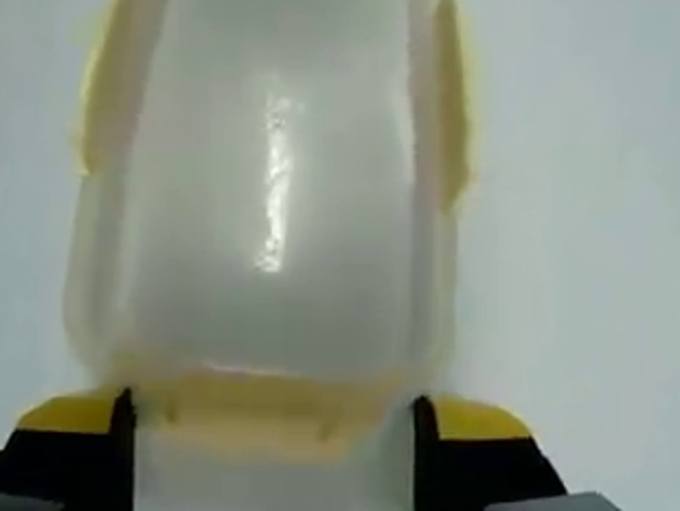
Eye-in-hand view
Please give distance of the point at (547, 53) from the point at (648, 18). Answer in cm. About 8.5 cm.
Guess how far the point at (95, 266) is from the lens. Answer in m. About 0.123 m.
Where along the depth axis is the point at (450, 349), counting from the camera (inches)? About 5.4 in.
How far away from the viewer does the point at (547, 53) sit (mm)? About 157 mm.
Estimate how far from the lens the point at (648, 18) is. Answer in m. About 0.173 m.
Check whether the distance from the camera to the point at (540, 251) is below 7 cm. No.
